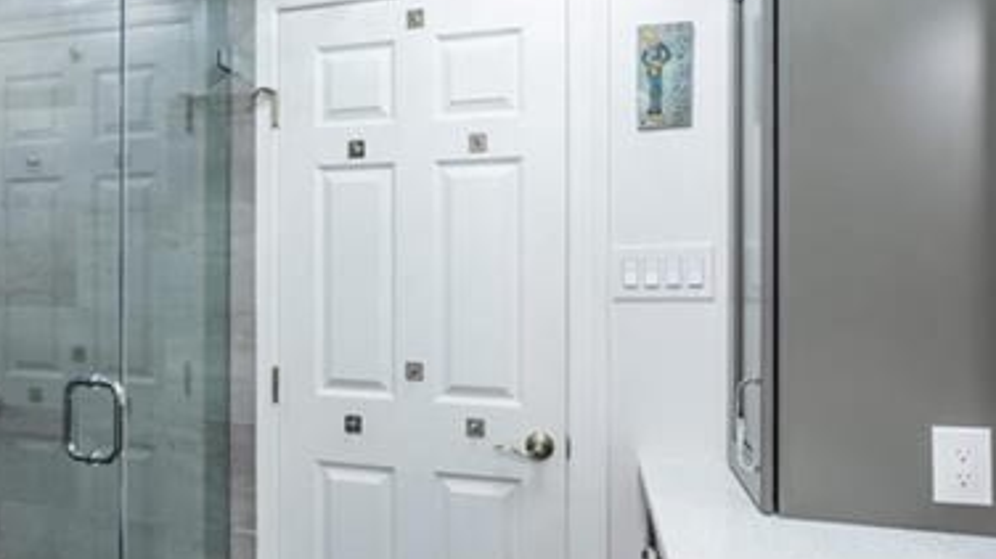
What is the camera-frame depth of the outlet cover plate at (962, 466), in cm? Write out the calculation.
Edge pixels: (962, 426), (962, 506)
Actual size parallel to the image plane ≈ 14.2 cm
Size in the image = 506 - 426 = 80 px
Focal length ≈ 690 px
Depth = focal length × actual size / size in the image = 690 × 14.2 / 80 = 122.5 cm
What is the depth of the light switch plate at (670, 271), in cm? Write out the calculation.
Edge pixels: (613, 273), (715, 271)
Actual size parallel to the image plane ≈ 25.5 cm
Size in the image = √((715 - 613)² + (273 - 271)²) = 102 px
Depth = focal length × actual size / size in the image = 690 × 25.5 / 102 = 172.5 cm
